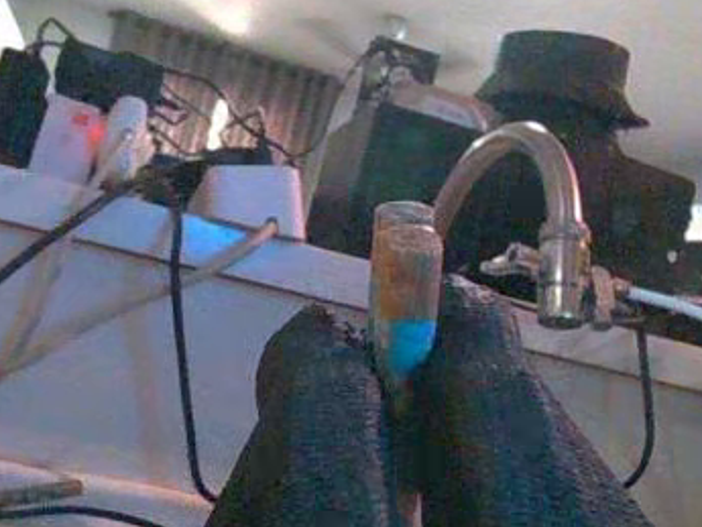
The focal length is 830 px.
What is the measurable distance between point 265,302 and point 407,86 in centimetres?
26.8

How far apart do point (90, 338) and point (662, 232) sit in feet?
1.611

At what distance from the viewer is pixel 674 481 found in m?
0.696

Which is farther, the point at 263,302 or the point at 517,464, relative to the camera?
the point at 263,302

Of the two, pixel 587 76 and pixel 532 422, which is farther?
pixel 587 76

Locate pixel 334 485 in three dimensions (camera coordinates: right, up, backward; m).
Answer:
(-0.001, -0.017, -0.064)

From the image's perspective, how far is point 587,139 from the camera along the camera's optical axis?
2.502ft

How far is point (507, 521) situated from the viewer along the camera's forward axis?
0.207 ft

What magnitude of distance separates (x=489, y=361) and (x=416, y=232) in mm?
16

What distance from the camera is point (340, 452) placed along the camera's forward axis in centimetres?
6.8

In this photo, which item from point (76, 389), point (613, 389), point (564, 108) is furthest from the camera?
point (564, 108)

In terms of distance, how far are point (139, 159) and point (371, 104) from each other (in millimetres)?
252

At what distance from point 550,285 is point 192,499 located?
1.009 feet

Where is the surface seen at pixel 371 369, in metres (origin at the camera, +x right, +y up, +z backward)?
(0.002, -0.011, -0.086)

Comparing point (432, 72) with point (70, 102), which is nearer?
point (70, 102)

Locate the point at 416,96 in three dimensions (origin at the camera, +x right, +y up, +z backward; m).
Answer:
(0.057, 0.148, -0.735)

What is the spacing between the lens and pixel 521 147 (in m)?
0.470

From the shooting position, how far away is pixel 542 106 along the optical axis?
2.560 ft

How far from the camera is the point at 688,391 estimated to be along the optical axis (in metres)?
0.689

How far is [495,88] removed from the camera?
0.809m

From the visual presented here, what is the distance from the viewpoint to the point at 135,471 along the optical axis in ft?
1.845

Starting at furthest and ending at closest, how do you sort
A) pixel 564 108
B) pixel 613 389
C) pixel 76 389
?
pixel 564 108, pixel 613 389, pixel 76 389

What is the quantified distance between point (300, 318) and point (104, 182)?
1.625 feet
